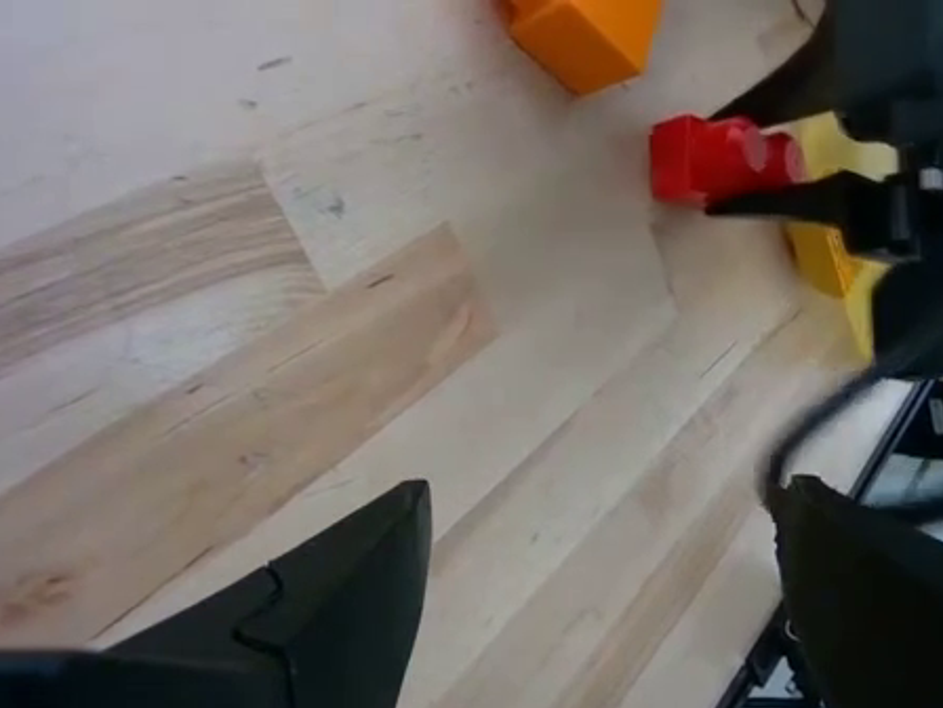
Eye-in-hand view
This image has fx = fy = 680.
> Along the gripper's pointing direction, how far is the fingertip plane from the red block @ (718, 161)? Use a full sentence.
The red block @ (718, 161) lies ahead of the gripper tips, along the gripper axis, by 0.189m.
> Does the red block @ (718, 161) appear on the right-hand side relative to the gripper? (yes/no)
yes
> Which direction along the image's vertical axis must the gripper shift to point at the red block @ (718, 161)? Use a full sentence.
From the wrist cam's viewpoint, getting the tool on the red block @ (718, 161) means going up.
